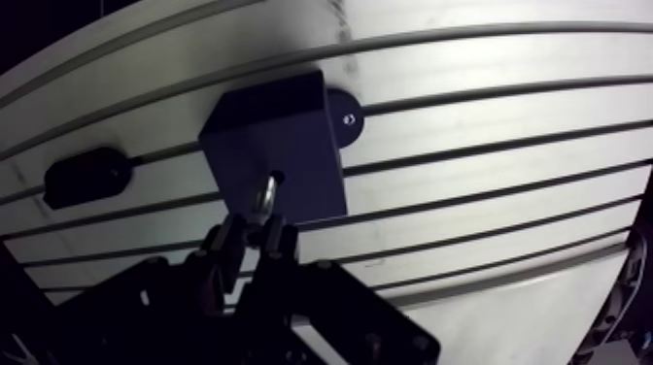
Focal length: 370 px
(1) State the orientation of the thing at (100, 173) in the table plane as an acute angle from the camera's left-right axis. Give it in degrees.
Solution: approx. 8 deg
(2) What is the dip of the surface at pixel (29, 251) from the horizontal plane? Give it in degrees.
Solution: approx. 0 deg
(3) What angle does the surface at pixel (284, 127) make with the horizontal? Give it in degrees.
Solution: approx. 2 deg
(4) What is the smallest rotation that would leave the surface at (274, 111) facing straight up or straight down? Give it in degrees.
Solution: approx. 88 deg
